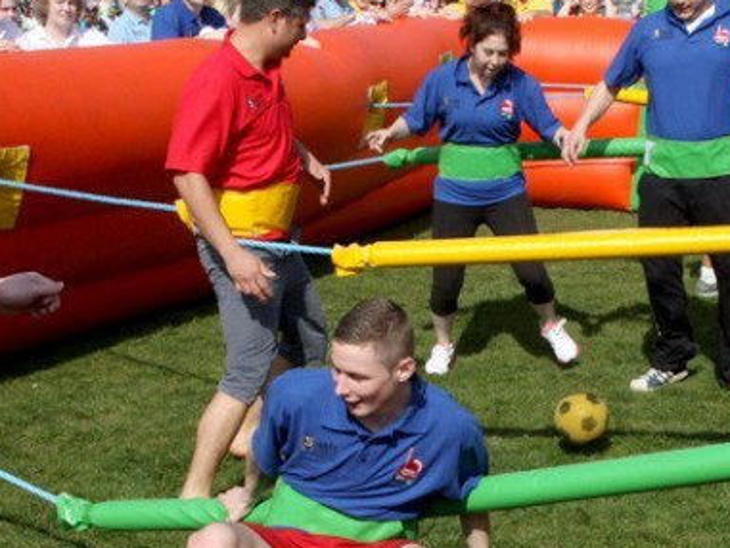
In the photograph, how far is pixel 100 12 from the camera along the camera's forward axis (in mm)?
28006

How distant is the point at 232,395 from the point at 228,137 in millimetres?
968

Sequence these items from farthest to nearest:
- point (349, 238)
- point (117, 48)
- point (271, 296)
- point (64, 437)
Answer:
point (349, 238)
point (117, 48)
point (64, 437)
point (271, 296)

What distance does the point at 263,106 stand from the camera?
537cm

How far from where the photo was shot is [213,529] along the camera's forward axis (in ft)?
12.6

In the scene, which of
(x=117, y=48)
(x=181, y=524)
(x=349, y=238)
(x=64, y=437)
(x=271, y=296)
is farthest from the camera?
(x=349, y=238)

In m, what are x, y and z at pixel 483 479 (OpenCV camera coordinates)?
(0.34, 0.59, 4.10)

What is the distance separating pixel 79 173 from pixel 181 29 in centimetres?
249

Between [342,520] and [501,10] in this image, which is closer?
[342,520]

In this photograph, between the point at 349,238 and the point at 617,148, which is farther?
the point at 349,238

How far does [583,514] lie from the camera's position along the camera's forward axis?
5667mm

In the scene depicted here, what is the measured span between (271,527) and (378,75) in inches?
260

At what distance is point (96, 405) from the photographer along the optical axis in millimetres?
7181

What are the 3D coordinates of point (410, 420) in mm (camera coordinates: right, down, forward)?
(133, 424, 4142)

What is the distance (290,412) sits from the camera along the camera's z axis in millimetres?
4196

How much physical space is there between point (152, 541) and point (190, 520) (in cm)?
127

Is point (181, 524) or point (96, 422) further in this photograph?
point (96, 422)

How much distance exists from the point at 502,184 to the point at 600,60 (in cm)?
440

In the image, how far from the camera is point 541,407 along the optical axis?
23.0 ft

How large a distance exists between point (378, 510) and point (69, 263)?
4.12 meters

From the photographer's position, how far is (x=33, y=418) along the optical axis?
6.97 meters

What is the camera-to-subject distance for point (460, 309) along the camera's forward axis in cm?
908

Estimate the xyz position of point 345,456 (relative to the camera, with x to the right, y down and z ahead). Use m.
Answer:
(-0.06, 0.53, 4.14)
